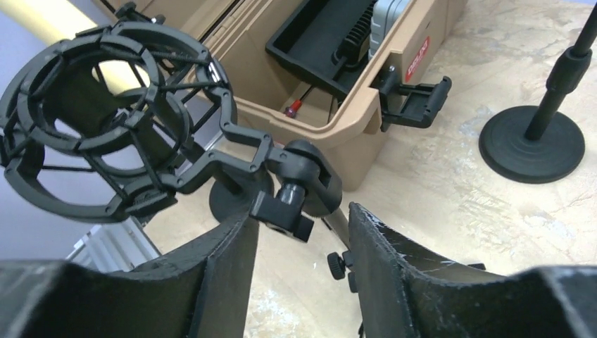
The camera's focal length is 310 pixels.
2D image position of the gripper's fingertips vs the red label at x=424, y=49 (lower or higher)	lower
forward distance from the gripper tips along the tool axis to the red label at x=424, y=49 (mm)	340
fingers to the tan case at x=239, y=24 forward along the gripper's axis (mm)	348
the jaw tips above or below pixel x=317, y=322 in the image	above
